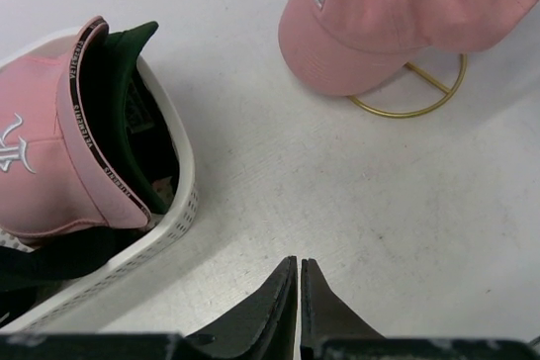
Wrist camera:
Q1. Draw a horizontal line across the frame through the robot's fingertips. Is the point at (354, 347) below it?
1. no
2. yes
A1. 2

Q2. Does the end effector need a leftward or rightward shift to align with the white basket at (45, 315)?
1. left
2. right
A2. 1

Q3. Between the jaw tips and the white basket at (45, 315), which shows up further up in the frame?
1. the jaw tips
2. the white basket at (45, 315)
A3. 1

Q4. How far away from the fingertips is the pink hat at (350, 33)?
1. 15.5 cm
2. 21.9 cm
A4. 2

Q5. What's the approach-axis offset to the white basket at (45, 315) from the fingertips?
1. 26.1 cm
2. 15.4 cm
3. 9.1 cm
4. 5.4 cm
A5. 4

